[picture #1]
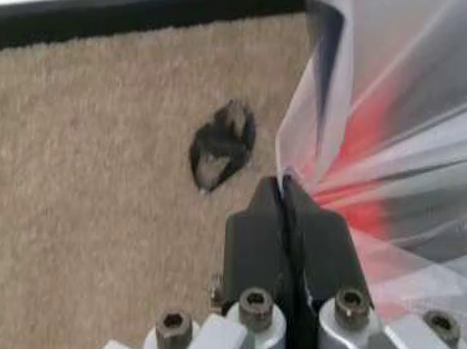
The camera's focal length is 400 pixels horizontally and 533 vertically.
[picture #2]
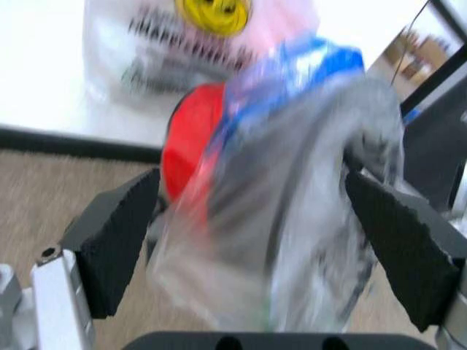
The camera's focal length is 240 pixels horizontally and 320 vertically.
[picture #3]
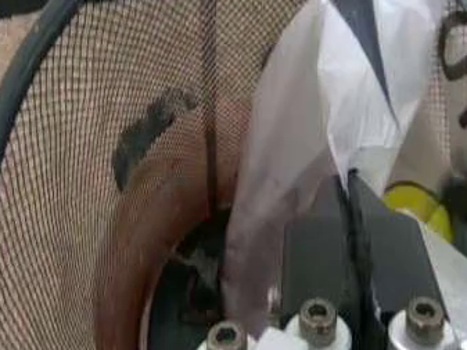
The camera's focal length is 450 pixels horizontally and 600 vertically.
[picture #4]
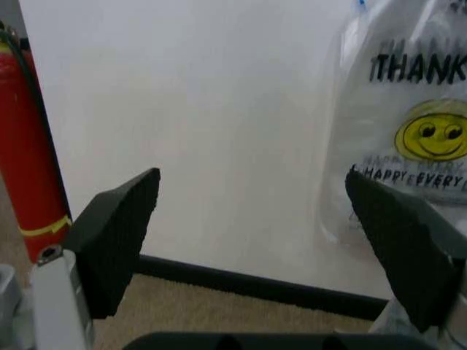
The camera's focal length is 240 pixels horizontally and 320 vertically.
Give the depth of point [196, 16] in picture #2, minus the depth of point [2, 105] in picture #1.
-10.8 centimeters

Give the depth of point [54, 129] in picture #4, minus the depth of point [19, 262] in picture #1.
14.0 centimeters

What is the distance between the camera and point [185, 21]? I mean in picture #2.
36.4 centimeters

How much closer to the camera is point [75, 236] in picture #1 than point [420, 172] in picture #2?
21.9 centimeters

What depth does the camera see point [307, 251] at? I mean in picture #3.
10.4 centimeters

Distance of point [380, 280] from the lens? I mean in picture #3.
9.4 centimeters

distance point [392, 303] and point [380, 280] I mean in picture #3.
0.6 centimeters

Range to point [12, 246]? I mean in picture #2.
41.1 centimeters

